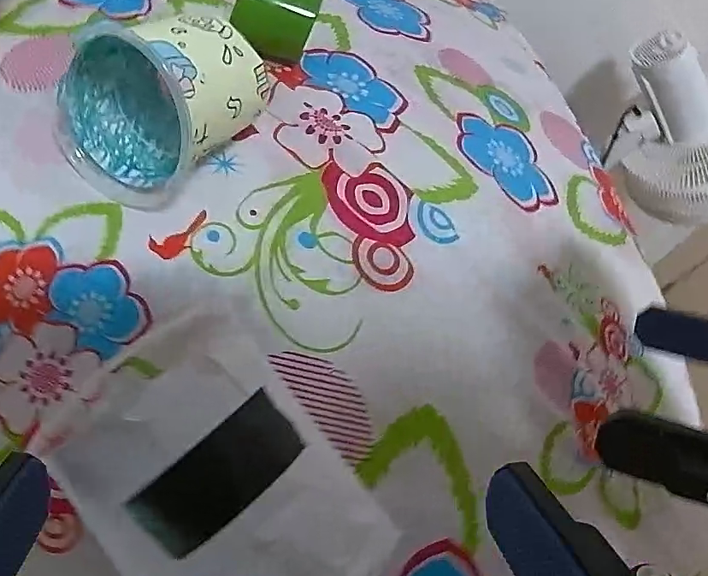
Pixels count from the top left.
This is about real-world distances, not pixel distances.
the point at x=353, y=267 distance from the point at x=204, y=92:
9.8 cm
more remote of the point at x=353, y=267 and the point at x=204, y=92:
the point at x=353, y=267
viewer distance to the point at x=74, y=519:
13.6 cm
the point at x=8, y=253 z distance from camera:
17.1 cm
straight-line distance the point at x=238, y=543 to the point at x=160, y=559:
1.8 cm
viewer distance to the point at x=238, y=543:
9.9 cm
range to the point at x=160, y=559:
9.7 cm
